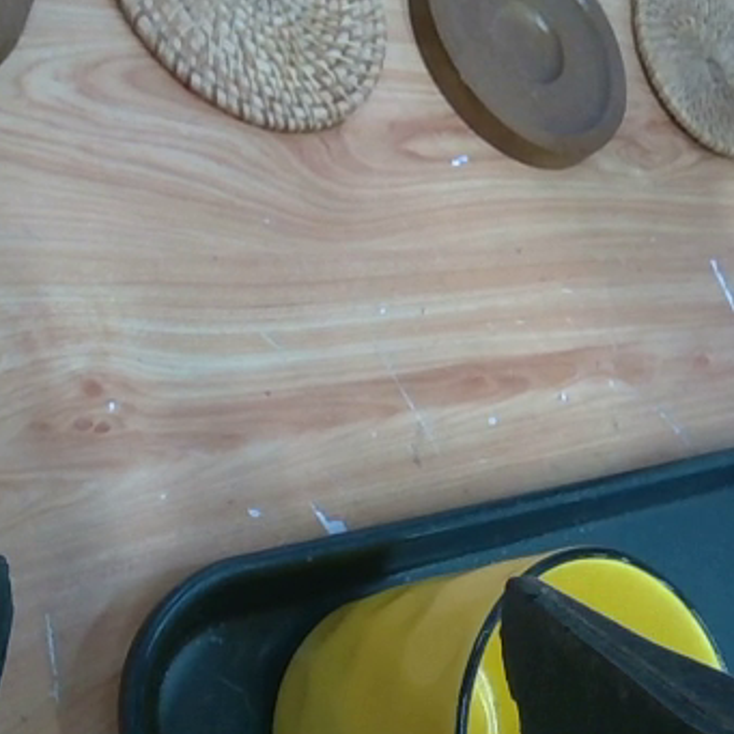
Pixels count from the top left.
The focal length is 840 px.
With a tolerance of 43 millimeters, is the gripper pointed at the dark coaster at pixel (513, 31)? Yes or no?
No.
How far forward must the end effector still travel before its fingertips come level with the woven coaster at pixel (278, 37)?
215 millimeters.
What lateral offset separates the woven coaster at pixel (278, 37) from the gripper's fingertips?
3 millimeters right.
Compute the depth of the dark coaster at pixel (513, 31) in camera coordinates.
342 millimeters.
